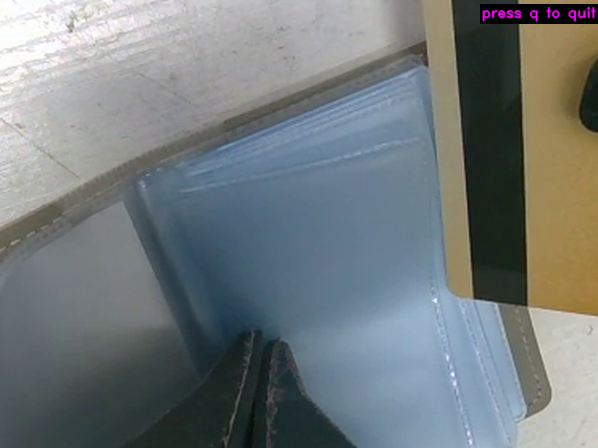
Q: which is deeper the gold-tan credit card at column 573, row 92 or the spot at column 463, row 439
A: The spot at column 463, row 439.
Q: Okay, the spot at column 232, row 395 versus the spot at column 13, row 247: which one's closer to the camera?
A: The spot at column 232, row 395.
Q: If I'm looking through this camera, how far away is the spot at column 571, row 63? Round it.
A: Roughly 12 centimeters.
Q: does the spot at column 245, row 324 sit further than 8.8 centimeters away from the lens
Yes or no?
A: Yes.
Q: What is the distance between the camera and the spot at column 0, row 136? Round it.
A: Roughly 13 centimeters.
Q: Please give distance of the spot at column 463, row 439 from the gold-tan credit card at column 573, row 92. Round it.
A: Roughly 10 centimeters.
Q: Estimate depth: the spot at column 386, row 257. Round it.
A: Roughly 15 centimeters.
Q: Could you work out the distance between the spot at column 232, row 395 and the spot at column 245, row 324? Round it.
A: Roughly 5 centimeters.
